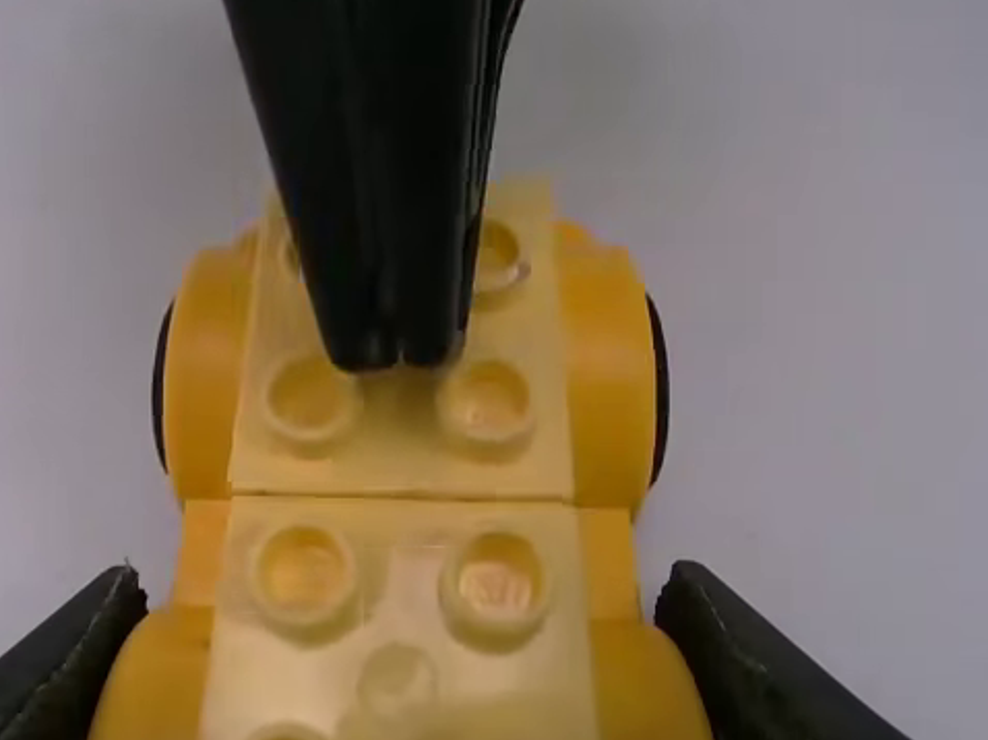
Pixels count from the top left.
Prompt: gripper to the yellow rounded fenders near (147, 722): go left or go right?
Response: Left.

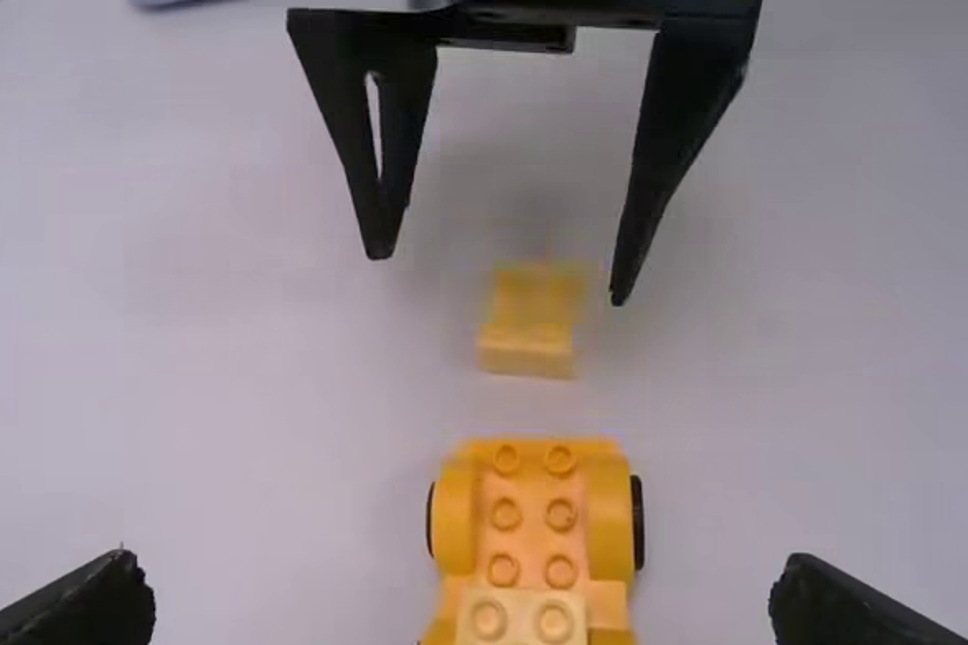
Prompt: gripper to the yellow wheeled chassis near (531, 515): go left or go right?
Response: Right.

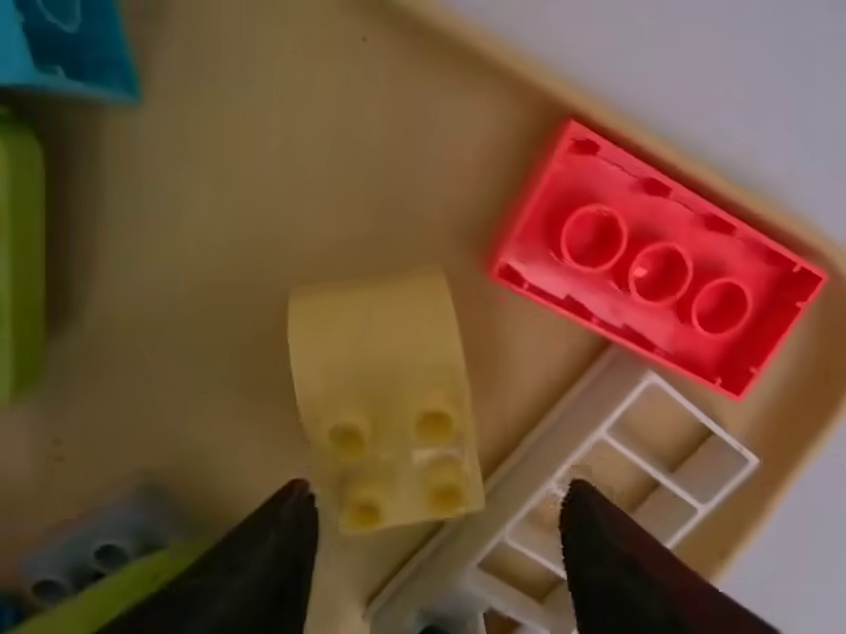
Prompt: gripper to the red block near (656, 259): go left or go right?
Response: Right.

